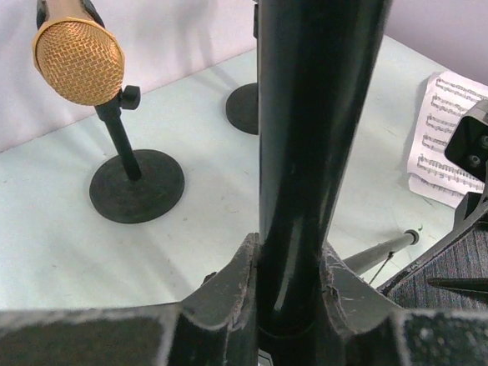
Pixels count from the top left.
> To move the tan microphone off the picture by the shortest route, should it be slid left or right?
left
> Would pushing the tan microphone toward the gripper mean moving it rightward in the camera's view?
yes
